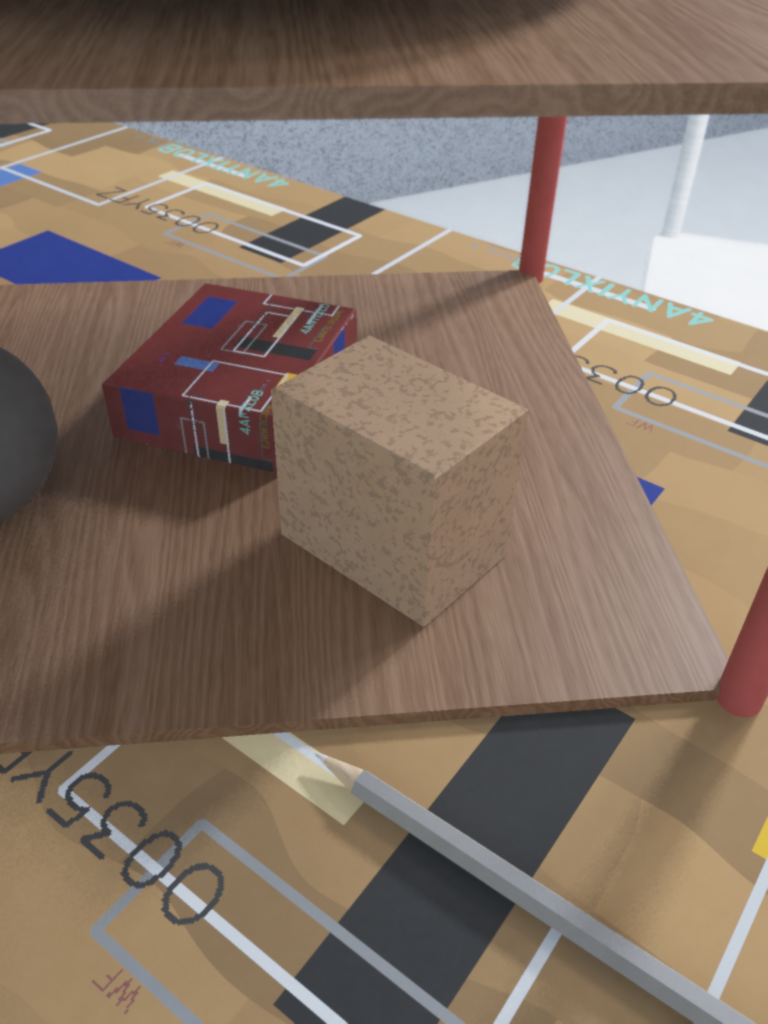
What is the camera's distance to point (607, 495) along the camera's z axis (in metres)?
0.34

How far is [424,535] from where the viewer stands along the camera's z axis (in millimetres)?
259

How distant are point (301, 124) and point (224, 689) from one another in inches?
96.77

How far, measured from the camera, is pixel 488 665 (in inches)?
10.75

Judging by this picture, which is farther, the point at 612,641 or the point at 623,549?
the point at 623,549

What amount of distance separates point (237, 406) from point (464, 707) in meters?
0.14

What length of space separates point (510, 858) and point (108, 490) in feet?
0.64

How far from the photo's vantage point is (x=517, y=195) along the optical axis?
9.057 ft

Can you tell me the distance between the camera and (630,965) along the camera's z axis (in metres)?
0.20

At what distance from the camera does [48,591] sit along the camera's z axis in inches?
11.53

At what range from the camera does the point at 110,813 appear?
23.9 centimetres

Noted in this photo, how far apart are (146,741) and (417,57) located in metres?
0.19

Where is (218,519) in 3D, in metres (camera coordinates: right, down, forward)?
(-0.060, 0.003, 0.321)

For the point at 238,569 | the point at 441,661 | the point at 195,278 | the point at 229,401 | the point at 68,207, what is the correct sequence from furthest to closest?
the point at 68,207
the point at 195,278
the point at 229,401
the point at 238,569
the point at 441,661

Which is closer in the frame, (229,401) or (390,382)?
(390,382)

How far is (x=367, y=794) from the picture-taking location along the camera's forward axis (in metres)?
0.24

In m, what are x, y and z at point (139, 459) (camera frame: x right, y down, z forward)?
(-0.095, -0.020, 0.347)

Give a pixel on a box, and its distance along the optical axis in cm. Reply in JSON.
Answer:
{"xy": [397, 473], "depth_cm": 25.3}
